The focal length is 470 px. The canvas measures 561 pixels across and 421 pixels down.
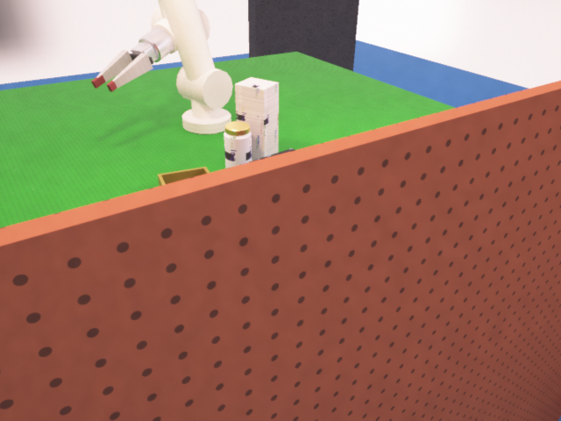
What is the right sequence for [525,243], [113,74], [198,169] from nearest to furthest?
[525,243]
[198,169]
[113,74]

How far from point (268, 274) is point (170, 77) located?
1526 millimetres

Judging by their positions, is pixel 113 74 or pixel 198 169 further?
pixel 113 74

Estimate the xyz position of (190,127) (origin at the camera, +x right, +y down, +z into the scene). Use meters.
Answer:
(-0.245, -0.226, 1.306)

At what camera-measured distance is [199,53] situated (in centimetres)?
120.7

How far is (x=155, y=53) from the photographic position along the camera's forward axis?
3.844ft

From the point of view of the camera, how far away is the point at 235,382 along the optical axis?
0.45 metres

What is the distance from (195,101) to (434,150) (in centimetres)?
94.0

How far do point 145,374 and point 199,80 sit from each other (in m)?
0.99

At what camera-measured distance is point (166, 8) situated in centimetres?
113.7

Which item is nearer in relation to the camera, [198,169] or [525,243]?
[525,243]

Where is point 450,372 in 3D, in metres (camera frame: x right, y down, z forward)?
(0.278, 0.265, 0.764)

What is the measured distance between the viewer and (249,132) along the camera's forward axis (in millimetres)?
1063

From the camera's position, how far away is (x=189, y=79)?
4.131 feet

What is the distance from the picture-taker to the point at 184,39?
1176 mm

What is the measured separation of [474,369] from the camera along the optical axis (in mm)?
830

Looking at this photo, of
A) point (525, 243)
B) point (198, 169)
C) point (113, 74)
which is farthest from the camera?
point (113, 74)

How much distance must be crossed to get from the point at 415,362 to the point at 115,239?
507 mm

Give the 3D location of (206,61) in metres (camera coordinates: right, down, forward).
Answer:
(-0.190, -0.383, 1.230)

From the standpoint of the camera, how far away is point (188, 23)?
1153 millimetres

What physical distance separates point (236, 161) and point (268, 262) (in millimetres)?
699

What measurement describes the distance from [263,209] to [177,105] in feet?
4.02
